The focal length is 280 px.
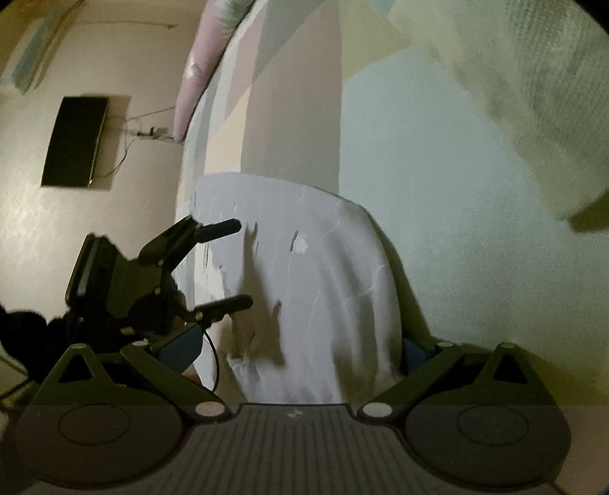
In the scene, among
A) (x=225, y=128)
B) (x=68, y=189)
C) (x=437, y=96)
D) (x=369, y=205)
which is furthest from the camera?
(x=68, y=189)

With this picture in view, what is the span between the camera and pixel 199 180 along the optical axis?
0.711 meters

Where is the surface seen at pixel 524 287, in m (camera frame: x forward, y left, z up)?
(0.079, -0.082, -0.008)

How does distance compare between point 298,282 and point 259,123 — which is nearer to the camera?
point 298,282

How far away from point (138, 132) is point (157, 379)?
2.416 metres

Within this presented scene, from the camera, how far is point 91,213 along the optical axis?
67.52 inches

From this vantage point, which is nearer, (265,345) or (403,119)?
(403,119)

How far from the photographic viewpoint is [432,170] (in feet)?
0.384

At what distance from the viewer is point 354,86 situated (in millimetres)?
165

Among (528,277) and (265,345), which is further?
(265,345)

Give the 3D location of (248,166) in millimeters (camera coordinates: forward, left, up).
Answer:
(355, 67, 128)

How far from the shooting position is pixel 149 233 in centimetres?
195.3

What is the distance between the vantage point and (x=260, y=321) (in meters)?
0.296

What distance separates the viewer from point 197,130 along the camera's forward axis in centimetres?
88.0

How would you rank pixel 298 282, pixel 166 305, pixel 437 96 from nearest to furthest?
pixel 437 96 < pixel 298 282 < pixel 166 305

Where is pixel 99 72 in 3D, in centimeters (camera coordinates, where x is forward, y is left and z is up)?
(157.9, 175.1, 168.1)

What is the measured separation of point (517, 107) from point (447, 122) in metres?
0.037

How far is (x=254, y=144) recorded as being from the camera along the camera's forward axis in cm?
33.7

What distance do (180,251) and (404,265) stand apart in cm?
26.4

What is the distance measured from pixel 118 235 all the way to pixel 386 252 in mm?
2219

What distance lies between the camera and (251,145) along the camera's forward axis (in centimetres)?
34.9

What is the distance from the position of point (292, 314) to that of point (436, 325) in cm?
13.7

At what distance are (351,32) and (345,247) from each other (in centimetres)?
17.0
